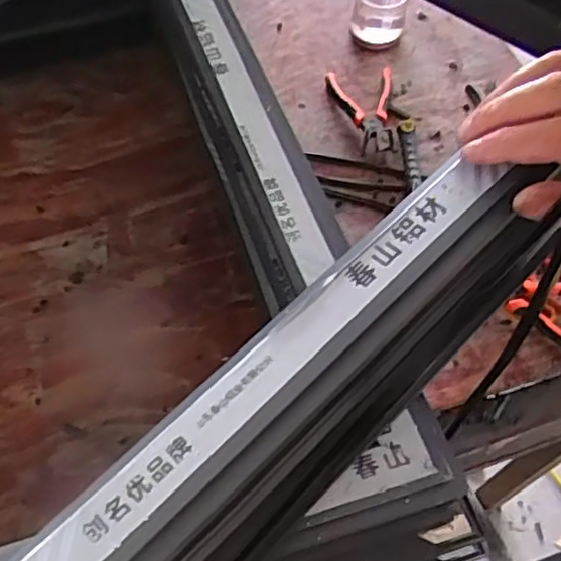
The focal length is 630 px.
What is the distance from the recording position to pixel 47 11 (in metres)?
0.96

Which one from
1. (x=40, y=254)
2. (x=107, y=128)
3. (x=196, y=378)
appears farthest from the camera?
(x=107, y=128)

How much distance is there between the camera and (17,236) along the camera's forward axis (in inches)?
32.83

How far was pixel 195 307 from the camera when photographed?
2.536 ft

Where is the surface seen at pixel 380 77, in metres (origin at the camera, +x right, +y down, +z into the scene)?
(0.146, -0.300, 1.010)

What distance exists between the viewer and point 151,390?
710mm

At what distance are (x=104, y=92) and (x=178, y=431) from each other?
0.83m

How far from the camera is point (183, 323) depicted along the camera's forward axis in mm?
756

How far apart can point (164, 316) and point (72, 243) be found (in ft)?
0.58

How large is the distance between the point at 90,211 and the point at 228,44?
0.39 meters

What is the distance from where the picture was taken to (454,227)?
0.35 meters

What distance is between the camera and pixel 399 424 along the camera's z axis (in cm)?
36.7

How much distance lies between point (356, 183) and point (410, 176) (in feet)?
0.25

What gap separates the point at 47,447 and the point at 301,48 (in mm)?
722

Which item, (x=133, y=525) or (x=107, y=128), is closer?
(x=133, y=525)

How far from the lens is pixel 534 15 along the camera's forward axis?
0.52 m

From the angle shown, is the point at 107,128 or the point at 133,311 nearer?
the point at 133,311

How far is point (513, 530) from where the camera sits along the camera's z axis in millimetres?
1337

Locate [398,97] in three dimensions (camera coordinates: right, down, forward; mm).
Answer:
(171, -267, 997)

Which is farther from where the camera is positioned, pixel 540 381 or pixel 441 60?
pixel 441 60

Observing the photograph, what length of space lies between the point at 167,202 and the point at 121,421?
32.6 cm

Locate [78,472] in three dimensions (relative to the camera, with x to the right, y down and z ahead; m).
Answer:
(-0.223, 0.211, 0.655)

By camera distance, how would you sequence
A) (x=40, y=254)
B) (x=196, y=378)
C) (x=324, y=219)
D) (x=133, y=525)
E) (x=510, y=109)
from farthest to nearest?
(x=40, y=254) → (x=196, y=378) → (x=324, y=219) → (x=510, y=109) → (x=133, y=525)
